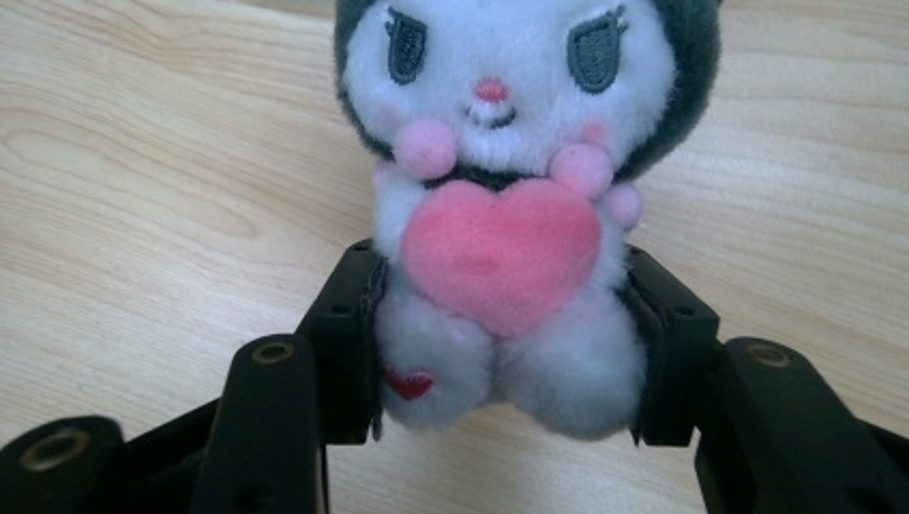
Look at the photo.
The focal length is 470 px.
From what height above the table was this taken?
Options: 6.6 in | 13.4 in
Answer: 6.6 in
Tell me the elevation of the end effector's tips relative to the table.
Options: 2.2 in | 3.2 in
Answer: 2.2 in
